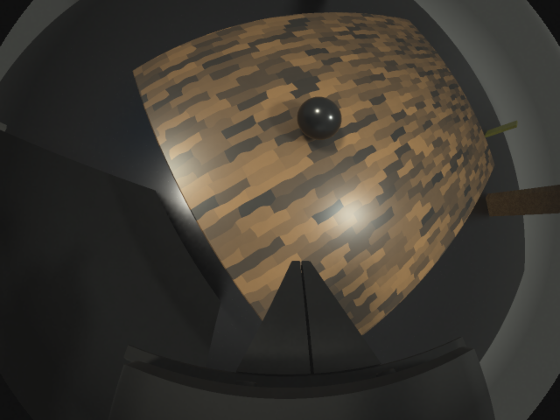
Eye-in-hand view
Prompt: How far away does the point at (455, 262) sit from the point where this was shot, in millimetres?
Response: 1318

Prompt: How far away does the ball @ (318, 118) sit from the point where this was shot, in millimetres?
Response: 245

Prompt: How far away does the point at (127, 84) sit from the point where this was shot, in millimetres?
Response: 902

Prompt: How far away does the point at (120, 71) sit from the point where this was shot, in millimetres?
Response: 887

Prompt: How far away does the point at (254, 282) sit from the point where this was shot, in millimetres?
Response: 279

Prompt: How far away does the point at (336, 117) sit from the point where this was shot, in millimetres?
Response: 248

